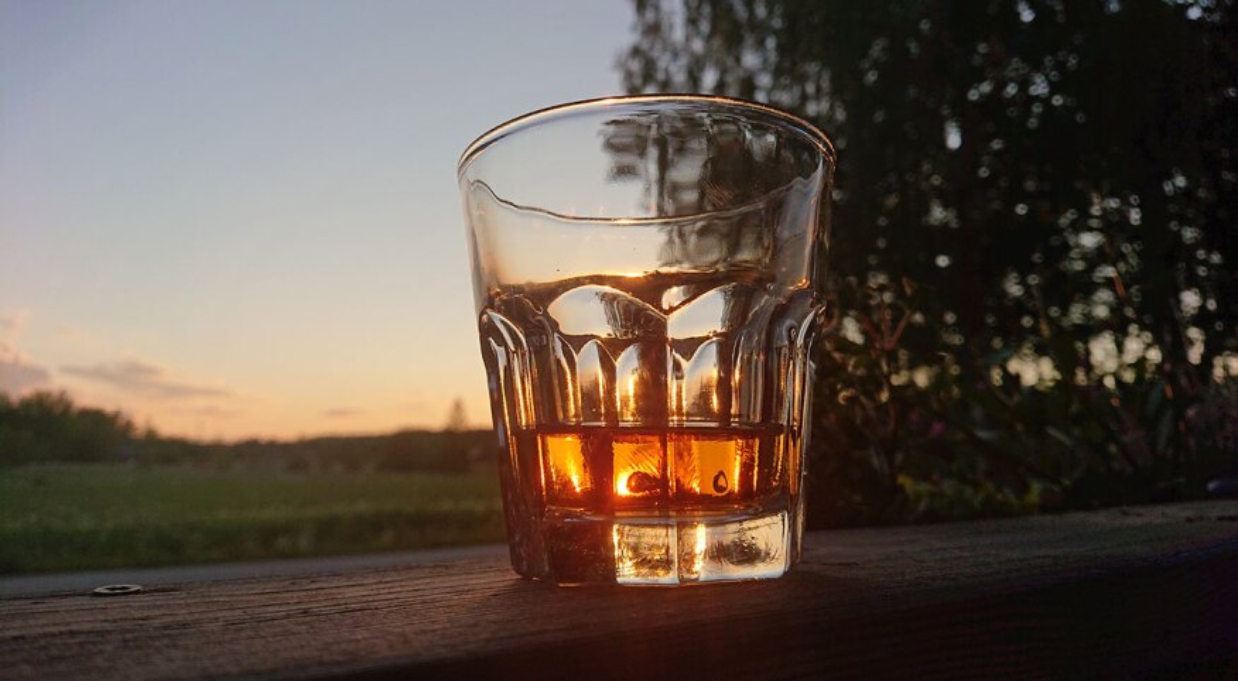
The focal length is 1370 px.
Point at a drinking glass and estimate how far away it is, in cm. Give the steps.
Location: (649, 334)
Edge pixels: (645, 96), (657, 584)
Size in the image = sqrt((657 - 645)**2 + (584 - 96)**2) = 488 px
Real size ~ 6.6 cm
Distance from the camera = focal length * real size / size in the image = 1370 * 6.6 / 488 = 18.5 cm
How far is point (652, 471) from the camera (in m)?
0.179
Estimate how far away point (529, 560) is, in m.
0.185
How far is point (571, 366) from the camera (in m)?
0.189
